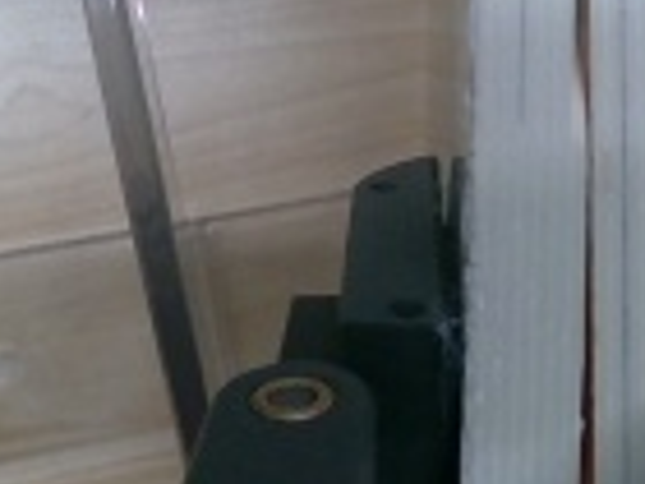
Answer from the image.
Let me know the depth of the thin book seen at (555,140).
7.2 centimetres
What's the as-the-crow-flies distance from pixel (624,145) to the thin book seen at (555,140)?
0.5 centimetres
the depth at pixel (320,449)?
6.8 centimetres
So how far is pixel (536,306) from pixel (578,34)?
2.0 centimetres
How much distance separates the camera from pixel (11,440)?
20.9 centimetres
Using depth, how far is pixel (320,449) from pixel (310,154)?
14.8 centimetres
Would pixel (578,34) be farther from the viewpoint than pixel (310,154)? Reply YES or NO.
NO
